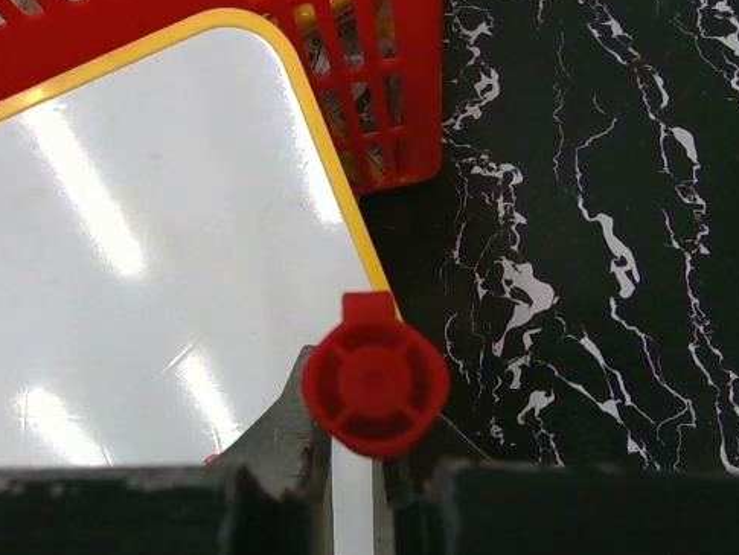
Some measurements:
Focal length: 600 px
The point at [130, 22] is how far from the camera? Reply in plain English. -> The camera is separated from the point at [130, 22] by 22.3 centimetres.
camera distance: the point at [590, 157] less than the point at [232, 154]? -> No
How far do you reckon the board located at [115, 269] is from the point at [130, 22]? Reply in plain English. -> Between the board located at [115, 269] and the point at [130, 22], the distance is 9.4 centimetres.
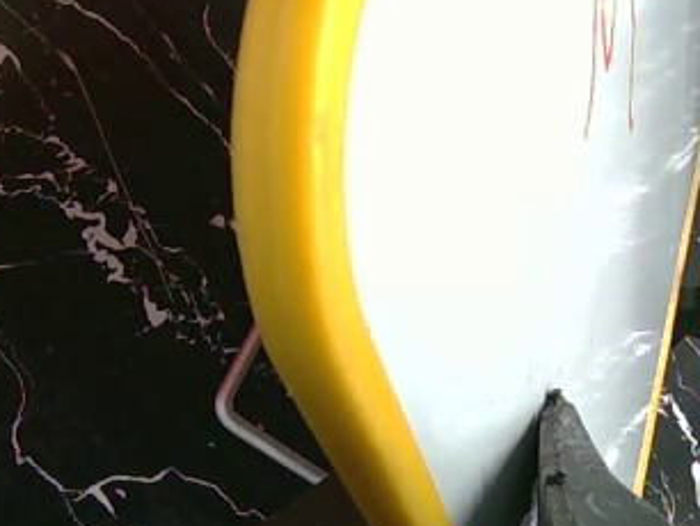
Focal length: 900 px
The point at [177, 495] is how far from the camera? Reply in plain English. -> The camera is separated from the point at [177, 495] by 24.4 centimetres.
camera distance: the point at [541, 280] less than the point at [126, 442]? -> Yes
How far do you reckon the point at [541, 280] is from the point at [92, 88]? Reply in plain English. -> Between the point at [541, 280] and the point at [92, 88], the distance is 17.8 centimetres.
